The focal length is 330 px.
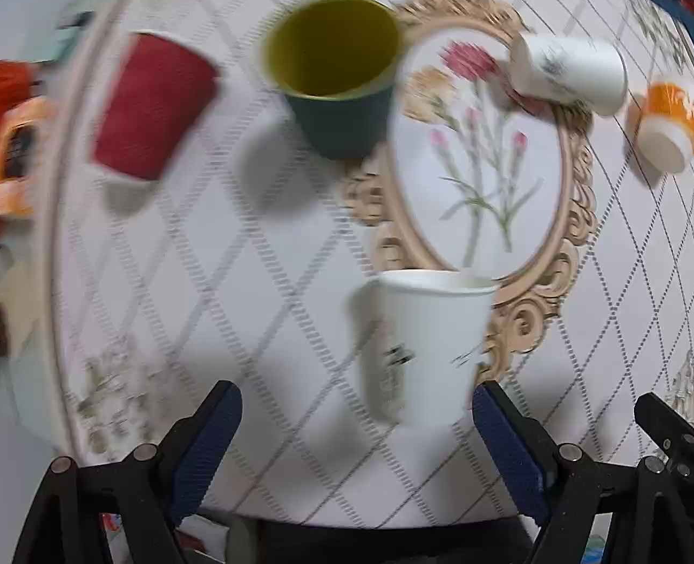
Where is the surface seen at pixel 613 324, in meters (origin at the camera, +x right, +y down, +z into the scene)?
(0.254, 0.038, 0.238)

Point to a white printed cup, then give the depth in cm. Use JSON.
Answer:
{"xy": [569, 70], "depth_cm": 17.7}

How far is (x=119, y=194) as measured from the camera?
0.854 ft

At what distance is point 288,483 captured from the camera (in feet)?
0.846

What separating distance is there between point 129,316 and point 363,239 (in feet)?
0.747

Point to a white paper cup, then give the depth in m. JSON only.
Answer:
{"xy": [428, 346], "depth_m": 0.184}

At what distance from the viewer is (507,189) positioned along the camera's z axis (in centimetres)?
24.1

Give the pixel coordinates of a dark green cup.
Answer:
[337, 87]

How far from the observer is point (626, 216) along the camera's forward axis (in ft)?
0.767

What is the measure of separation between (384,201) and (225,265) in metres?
0.136

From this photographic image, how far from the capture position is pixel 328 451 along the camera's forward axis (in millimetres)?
255

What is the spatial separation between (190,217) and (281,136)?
103mm

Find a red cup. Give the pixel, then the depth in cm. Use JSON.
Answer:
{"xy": [153, 103], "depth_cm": 18.9}

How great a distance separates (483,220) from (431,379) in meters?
0.133

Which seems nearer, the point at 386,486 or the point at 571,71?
the point at 571,71

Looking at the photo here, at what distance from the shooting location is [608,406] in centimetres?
23.9

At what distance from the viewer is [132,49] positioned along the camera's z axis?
6.53 inches

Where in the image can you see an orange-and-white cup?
(671, 124)

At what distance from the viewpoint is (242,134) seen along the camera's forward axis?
252 millimetres

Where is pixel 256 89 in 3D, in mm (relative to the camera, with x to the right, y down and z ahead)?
(-81, -171, 250)
